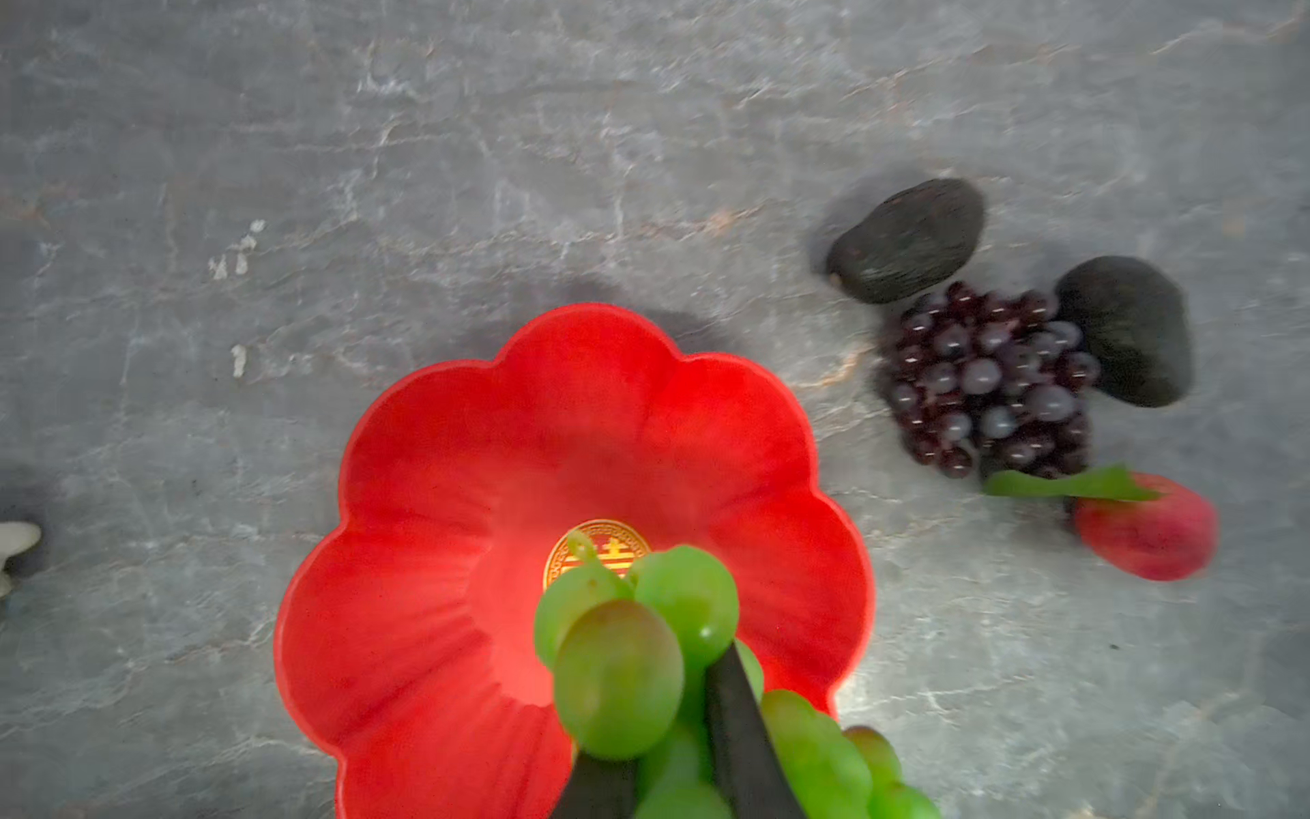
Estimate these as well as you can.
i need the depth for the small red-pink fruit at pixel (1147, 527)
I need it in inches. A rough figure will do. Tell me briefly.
The z-distance from the camera to the small red-pink fruit at pixel (1147, 527) is 10 inches.
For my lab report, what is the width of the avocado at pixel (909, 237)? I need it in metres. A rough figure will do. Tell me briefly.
The breadth of the avocado at pixel (909, 237) is about 0.05 metres.
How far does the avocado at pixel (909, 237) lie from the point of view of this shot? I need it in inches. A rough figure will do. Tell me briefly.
The camera sees the avocado at pixel (909, 237) at a depth of 10 inches.
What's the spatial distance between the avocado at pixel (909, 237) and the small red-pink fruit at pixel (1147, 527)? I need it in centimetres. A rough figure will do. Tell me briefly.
Straight-line distance, the avocado at pixel (909, 237) to the small red-pink fruit at pixel (1147, 527): 20 centimetres.
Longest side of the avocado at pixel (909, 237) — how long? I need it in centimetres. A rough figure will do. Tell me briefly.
A ruler laid along the avocado at pixel (909, 237) would read about 9 centimetres.
